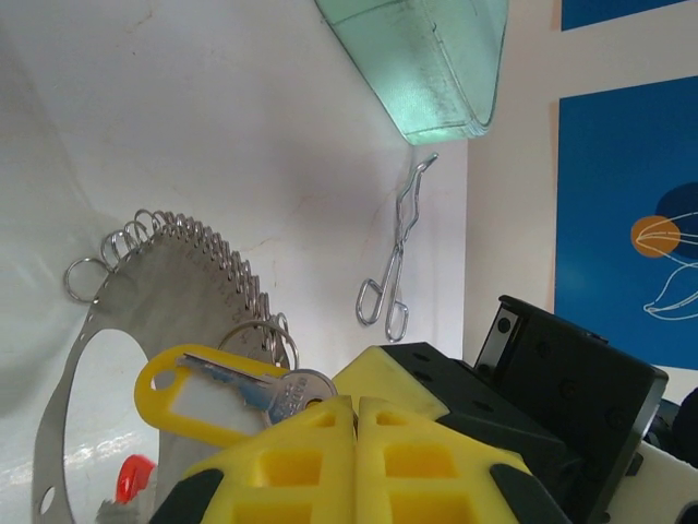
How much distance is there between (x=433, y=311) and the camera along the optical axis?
0.589 metres

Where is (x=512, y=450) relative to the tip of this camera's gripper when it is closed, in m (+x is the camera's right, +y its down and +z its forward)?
(0.039, 0.012, 0.013)

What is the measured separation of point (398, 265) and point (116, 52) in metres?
0.346

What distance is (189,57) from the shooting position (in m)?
0.261

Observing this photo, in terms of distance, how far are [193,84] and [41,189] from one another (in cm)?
11.2

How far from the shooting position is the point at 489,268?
74.6cm

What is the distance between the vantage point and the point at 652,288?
2.044 feet

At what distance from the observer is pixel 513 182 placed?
72.8 centimetres

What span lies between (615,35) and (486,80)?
0.352 meters

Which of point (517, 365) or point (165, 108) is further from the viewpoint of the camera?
point (165, 108)

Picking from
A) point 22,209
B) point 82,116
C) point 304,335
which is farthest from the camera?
point 304,335

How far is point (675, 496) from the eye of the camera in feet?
0.399

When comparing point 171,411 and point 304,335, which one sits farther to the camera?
point 304,335

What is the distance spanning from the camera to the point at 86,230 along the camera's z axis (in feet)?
0.702

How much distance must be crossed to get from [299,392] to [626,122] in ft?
2.402

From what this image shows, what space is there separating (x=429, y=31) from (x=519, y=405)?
32.7 cm

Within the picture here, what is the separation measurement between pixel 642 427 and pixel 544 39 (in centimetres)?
76.7

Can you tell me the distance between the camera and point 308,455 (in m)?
0.072

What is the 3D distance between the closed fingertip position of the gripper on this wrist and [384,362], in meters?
0.027

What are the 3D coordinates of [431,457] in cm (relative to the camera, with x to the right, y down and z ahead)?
(1.4, 3.3, 7.2)

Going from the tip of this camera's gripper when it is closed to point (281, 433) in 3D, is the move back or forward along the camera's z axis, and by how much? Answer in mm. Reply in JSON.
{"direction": "back", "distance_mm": 18}

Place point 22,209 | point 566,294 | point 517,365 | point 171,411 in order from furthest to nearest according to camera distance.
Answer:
1. point 566,294
2. point 22,209
3. point 517,365
4. point 171,411

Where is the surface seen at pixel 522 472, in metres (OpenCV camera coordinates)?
(0.026, 0.031, 0.063)

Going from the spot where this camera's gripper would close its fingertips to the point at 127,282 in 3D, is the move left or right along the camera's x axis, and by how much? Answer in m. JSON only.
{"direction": "left", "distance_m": 0.113}

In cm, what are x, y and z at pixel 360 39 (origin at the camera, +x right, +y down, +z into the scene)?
(1.0, -19.8, 38.2)

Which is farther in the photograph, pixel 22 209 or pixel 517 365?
pixel 22 209

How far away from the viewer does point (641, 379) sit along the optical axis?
0.113m
